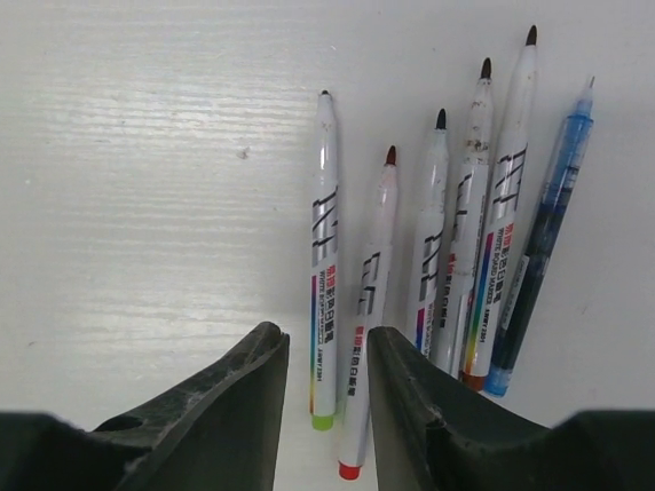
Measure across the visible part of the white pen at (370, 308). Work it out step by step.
True size ≈ 13.9 cm
Edge pixels: (348, 478), (391, 147)
Size in the image = √((391 − 348)² + (478 − 147)²) = 334 px
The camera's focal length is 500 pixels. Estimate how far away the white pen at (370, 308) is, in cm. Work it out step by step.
Depth = focal length × true size / size in the image = 500 × 13.9 / 334 = 20.8 cm
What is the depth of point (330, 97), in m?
0.175
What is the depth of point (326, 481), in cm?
21.6
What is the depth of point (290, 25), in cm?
17.2
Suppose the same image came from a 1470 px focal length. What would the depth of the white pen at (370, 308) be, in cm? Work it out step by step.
Depth = focal length × true size / size in the image = 1470 × 13.9 / 334 = 61.2 cm
